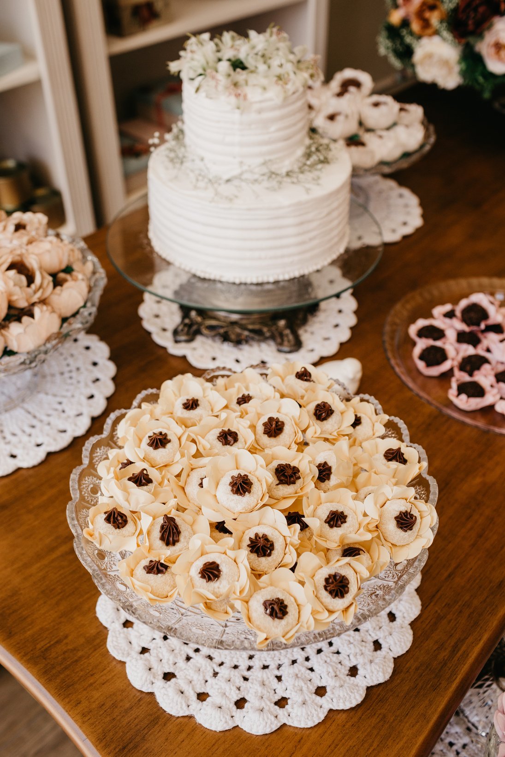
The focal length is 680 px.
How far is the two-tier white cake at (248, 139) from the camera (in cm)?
96.9
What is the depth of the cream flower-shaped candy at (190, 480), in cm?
66.3
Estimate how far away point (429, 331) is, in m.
1.072
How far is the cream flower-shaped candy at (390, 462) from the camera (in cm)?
69.6
